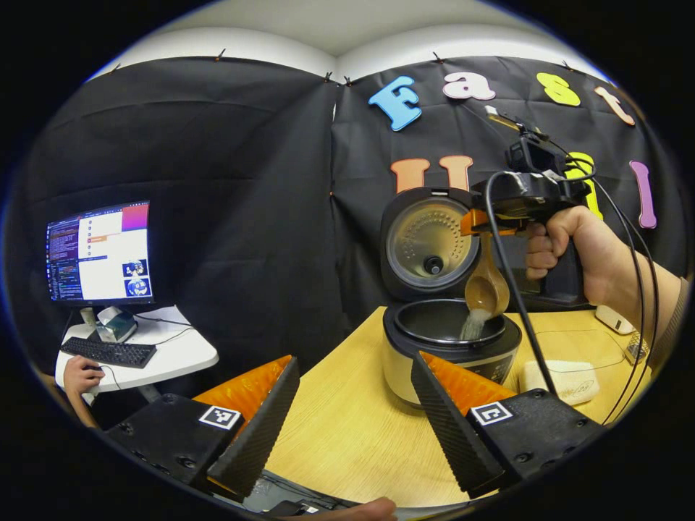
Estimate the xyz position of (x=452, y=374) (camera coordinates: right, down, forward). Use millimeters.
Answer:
(58, 72, 103)

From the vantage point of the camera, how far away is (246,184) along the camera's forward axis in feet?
2.503

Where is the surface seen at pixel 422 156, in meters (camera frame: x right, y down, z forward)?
(0.279, -0.448, 0.755)

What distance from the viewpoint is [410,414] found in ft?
0.889

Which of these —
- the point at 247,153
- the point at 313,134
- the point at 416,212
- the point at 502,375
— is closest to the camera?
the point at 502,375

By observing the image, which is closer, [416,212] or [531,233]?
[531,233]

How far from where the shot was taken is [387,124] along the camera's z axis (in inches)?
32.26

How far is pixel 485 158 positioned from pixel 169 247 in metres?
1.133

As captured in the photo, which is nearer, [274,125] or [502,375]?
[502,375]

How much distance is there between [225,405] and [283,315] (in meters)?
0.852

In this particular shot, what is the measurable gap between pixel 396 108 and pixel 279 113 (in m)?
0.503

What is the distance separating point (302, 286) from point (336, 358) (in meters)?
0.489

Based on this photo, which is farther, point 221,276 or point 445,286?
point 221,276

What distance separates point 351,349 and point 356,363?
0.068 metres

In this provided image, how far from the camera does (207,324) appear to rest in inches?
28.50

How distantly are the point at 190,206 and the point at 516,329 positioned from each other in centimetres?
94.1

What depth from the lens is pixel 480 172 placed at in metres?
0.632

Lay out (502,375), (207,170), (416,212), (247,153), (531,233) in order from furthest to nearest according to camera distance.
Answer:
1. (247,153)
2. (207,170)
3. (416,212)
4. (502,375)
5. (531,233)

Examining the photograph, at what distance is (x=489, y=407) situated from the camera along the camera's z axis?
0.060 metres

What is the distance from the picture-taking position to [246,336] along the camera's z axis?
80.8 centimetres

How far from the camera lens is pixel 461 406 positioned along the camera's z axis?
0.073 meters

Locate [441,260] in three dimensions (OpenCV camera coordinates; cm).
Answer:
(18.8, 0.1, 43.1)

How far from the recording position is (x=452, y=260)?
0.428m
